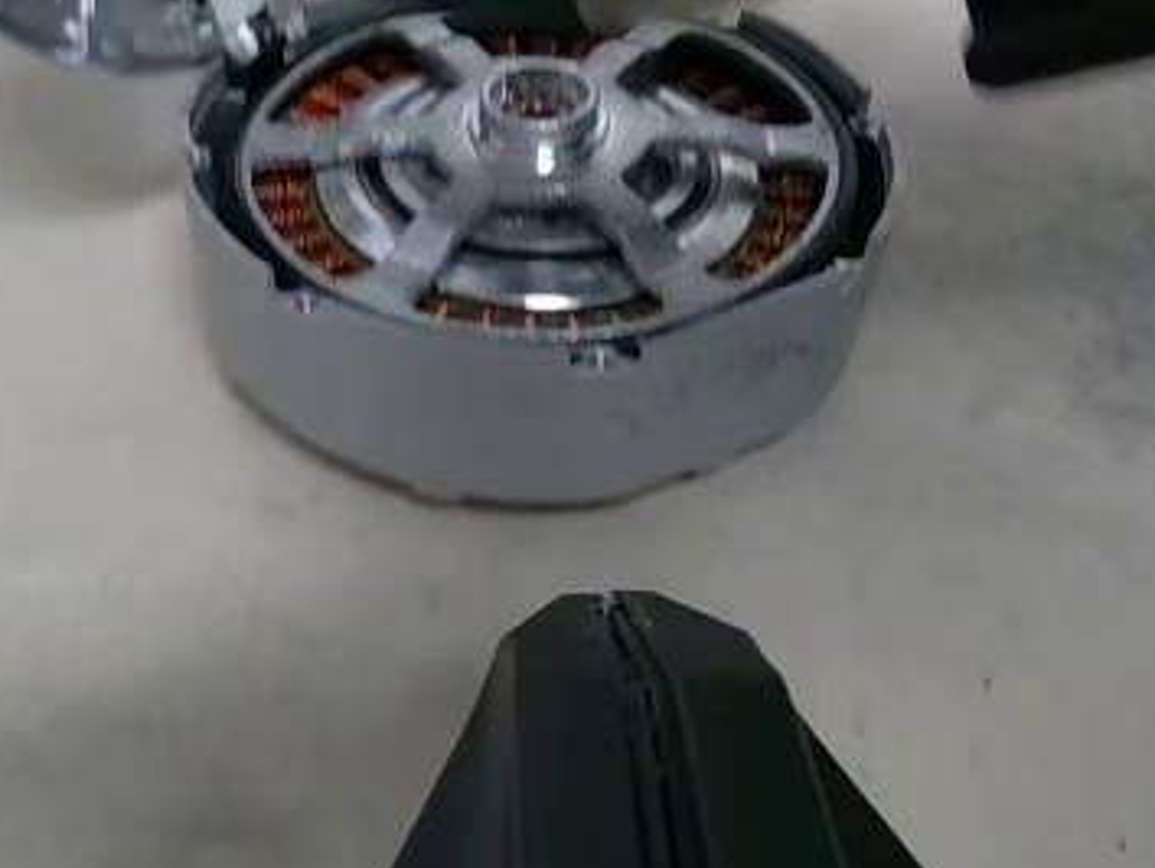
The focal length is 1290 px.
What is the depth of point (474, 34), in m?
0.189
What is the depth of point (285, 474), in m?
0.168
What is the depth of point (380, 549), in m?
0.160
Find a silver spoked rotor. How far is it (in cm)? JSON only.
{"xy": [445, 177], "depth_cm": 17.1}
